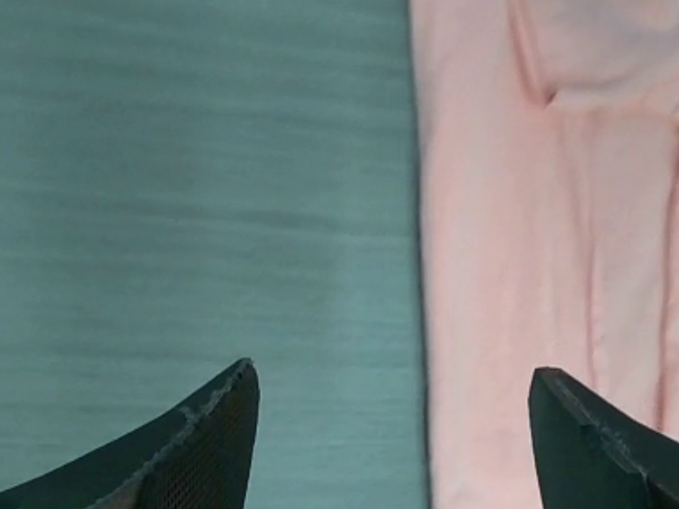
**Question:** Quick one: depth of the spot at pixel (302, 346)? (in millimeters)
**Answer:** Approximately 339 millimeters.

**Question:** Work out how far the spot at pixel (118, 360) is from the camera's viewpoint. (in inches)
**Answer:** Approximately 12.9 inches.

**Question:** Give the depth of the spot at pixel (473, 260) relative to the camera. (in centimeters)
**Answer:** Approximately 35.0 centimeters.

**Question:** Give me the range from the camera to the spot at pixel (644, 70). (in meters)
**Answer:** Approximately 0.360 meters.

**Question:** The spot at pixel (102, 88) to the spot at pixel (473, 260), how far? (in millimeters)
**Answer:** Approximately 189 millimeters.

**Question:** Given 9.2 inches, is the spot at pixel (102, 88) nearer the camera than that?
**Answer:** No.

